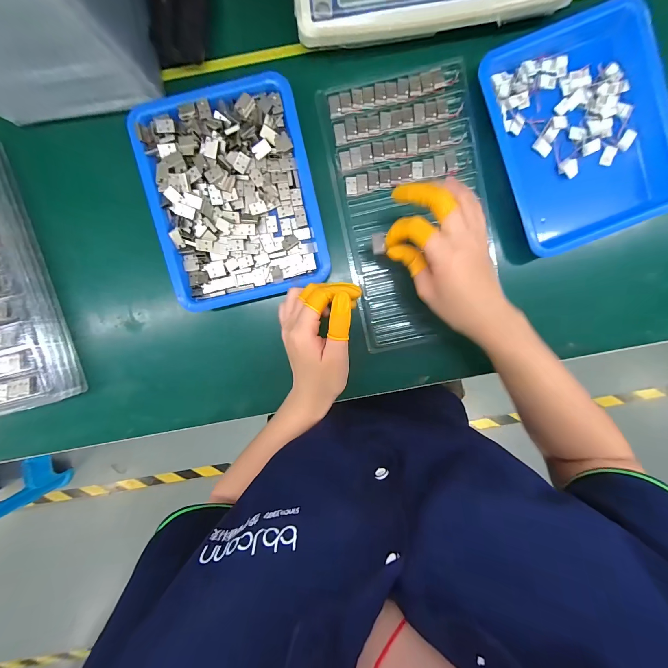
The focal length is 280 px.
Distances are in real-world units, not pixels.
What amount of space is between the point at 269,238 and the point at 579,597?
0.362 meters

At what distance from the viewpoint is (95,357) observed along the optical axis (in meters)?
0.346

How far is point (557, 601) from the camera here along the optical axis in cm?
14.5

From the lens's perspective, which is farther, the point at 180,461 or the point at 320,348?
the point at 180,461

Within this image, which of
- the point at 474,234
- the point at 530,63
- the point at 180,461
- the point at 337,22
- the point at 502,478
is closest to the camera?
the point at 502,478

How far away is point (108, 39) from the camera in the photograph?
234mm

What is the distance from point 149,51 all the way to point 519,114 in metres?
0.388

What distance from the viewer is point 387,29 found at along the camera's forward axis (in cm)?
28.1

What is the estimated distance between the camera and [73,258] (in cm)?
32.5

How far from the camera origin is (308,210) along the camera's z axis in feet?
1.006

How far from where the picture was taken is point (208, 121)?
0.938 ft

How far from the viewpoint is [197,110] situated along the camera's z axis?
0.282 m

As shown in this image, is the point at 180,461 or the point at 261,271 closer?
the point at 261,271

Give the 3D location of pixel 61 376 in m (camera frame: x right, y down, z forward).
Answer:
(-0.315, 0.050, 0.324)

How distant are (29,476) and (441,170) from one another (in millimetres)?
1602

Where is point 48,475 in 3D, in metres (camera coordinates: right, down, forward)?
(-1.107, 0.550, 1.090)

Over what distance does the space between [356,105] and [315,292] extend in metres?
0.217

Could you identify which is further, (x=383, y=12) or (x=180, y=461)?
(x=180, y=461)

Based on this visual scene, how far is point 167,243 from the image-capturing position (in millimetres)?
303

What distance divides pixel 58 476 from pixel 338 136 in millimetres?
1587

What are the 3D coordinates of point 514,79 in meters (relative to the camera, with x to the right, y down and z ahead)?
(0.193, -0.272, 0.300)

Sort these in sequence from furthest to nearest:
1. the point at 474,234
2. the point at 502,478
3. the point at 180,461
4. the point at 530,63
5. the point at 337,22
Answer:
the point at 180,461, the point at 530,63, the point at 337,22, the point at 474,234, the point at 502,478

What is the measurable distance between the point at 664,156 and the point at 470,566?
17.30 inches
